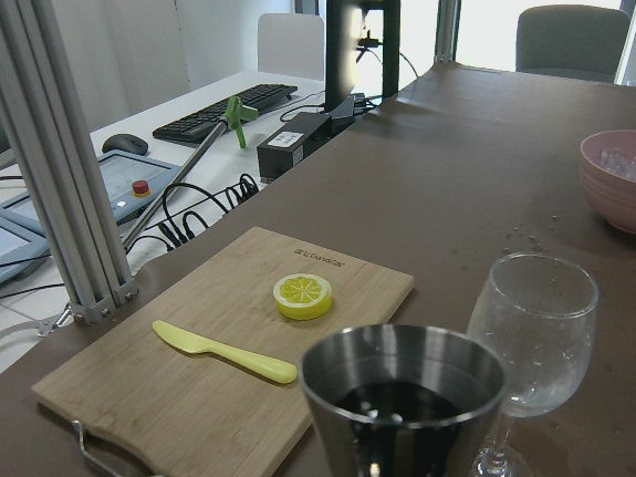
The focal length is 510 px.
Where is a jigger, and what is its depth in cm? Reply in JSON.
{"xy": [404, 397], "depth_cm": 19.9}
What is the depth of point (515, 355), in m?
0.301
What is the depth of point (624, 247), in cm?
68.8
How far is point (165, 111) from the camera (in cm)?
143.4
